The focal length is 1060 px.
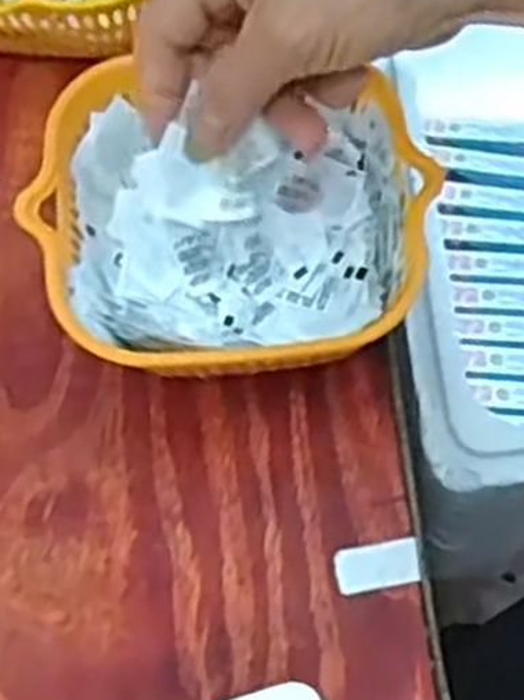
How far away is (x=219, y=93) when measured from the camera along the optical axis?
375 mm

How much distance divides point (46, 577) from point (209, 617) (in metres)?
0.064

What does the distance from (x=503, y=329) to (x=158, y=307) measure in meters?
0.320

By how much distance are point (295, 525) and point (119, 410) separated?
0.280ft

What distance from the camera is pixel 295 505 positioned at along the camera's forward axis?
0.412 meters

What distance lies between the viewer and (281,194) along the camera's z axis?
431mm

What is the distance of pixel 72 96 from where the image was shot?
431 mm

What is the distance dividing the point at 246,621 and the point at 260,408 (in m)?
0.085

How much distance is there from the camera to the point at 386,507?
0.408 m

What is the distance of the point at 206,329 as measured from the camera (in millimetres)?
416

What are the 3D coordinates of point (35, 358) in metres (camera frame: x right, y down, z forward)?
(-0.090, 0.004, 0.447)

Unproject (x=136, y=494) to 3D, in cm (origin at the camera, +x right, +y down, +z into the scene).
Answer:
(-4.8, 5.7, 41.9)

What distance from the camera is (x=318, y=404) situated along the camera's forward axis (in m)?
0.428

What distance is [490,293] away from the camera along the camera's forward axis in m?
0.688

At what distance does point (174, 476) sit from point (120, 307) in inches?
2.69

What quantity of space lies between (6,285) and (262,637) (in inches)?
7.27

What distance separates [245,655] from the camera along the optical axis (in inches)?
15.26

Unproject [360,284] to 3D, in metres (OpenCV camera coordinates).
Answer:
(0.039, -0.025, 0.411)
